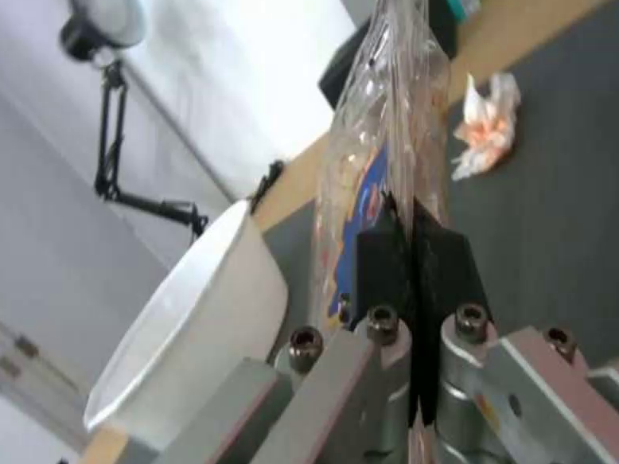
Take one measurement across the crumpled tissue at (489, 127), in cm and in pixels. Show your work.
True size ≈ 5.1 cm
Edges: (458, 123), (515, 131)
Size in the image = sqrt((515 - 458)^2 + (131 - 123)^2) = 58 px
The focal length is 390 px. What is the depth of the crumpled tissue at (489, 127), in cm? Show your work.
Distance from the camera = focal length * true size / size in the image = 390 * 5.1 / 58 = 34.3 cm
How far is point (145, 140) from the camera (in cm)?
102.2
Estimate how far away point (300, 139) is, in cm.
90.1
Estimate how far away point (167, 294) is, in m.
0.502
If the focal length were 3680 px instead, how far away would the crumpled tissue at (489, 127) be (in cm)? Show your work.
Distance from the camera = focal length * true size / size in the image = 3680 * 5.1 / 58 = 323.6 cm
